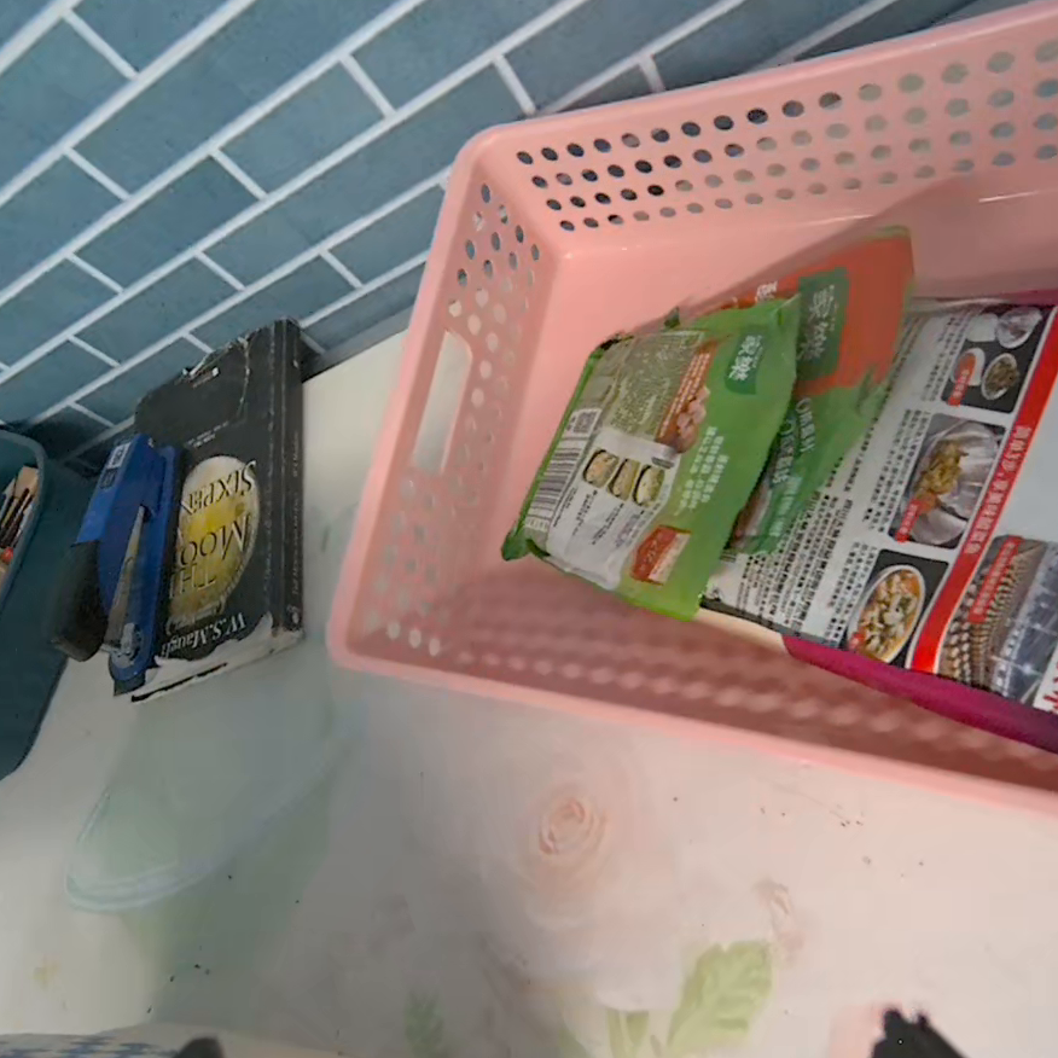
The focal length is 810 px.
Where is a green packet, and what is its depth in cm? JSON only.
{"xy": [682, 395], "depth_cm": 35.3}
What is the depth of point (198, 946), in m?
0.462
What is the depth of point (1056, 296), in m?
0.292
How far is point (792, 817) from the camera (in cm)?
32.6
